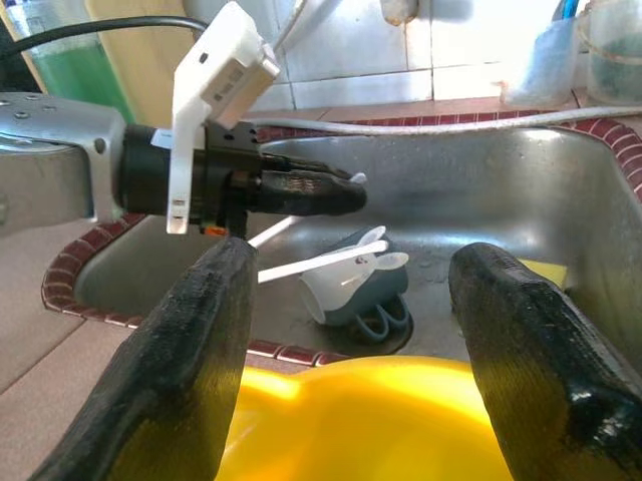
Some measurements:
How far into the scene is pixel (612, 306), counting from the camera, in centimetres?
29.2 centimeters
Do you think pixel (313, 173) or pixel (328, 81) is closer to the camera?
Pixel (313, 173)
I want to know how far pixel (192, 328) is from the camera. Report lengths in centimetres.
6.5 centimeters
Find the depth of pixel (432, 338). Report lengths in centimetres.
39.1 centimeters
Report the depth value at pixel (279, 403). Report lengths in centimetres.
9.7 centimeters
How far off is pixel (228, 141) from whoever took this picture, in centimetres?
20.4 centimeters
